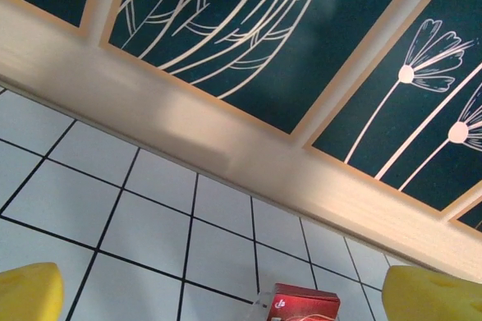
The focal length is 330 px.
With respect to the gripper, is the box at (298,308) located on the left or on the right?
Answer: Right
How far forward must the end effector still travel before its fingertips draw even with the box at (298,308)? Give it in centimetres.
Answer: 15.2 cm
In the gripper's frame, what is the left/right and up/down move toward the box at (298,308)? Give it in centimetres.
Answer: 7.7 cm to the right / 19.7 cm down
